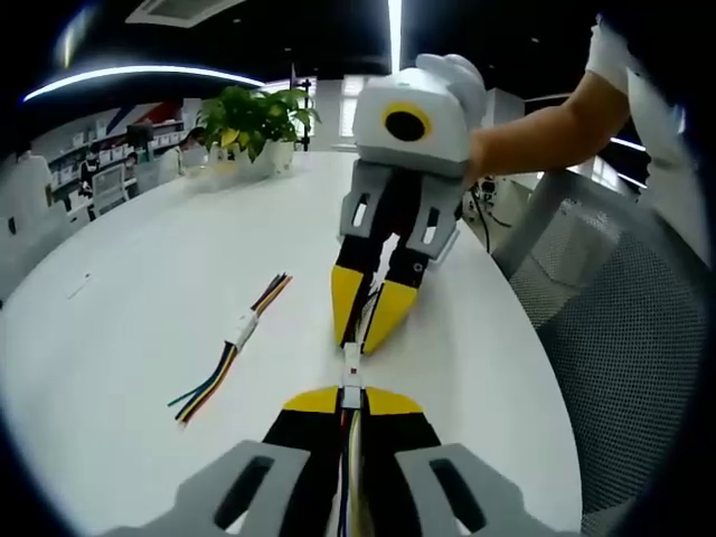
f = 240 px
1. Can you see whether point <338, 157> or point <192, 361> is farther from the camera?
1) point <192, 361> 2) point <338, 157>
2)
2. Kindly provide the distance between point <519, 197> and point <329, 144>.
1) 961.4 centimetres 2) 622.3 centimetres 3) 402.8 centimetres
3)
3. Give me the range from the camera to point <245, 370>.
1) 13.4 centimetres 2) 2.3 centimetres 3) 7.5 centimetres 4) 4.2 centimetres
1)
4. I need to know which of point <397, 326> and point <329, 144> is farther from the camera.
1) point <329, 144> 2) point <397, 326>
1)
